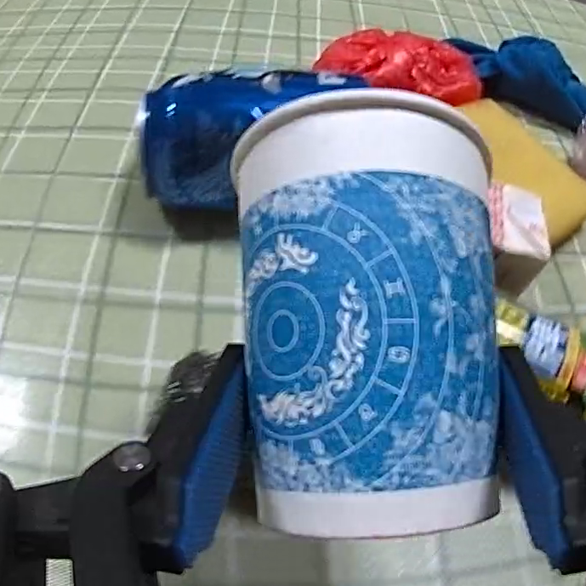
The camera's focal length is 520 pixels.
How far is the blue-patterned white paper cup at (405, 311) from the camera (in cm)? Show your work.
Actual span: about 5.3 cm
Edge pixels: (245, 317), (493, 308)
Apparent span = sqrt((493 - 245)^2 + (317 - 308)^2) = 248 px
Depth = focal length * actual span / apparent span = 520 * 5.3 / 248 = 11.1 cm
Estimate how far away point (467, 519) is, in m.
0.091
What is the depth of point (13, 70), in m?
0.300
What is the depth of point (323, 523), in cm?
8.8
